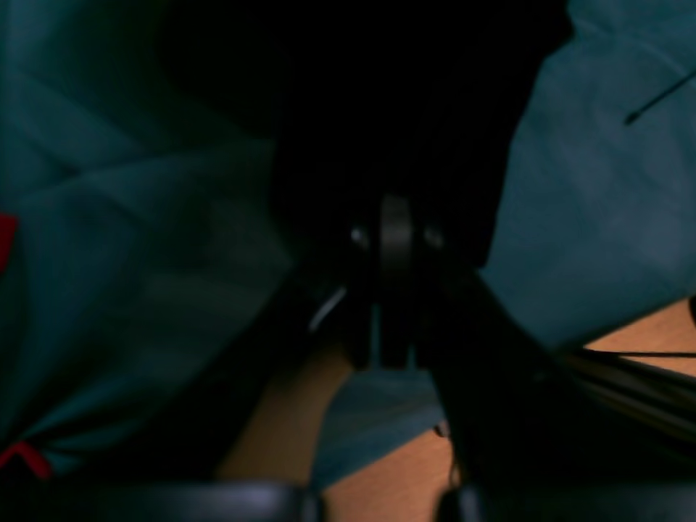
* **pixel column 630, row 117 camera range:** 223 mm
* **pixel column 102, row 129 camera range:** 229 mm
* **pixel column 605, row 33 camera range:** 223 mm
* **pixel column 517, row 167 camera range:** 222 mm
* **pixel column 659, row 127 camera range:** 222 mm
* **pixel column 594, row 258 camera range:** 221 mm
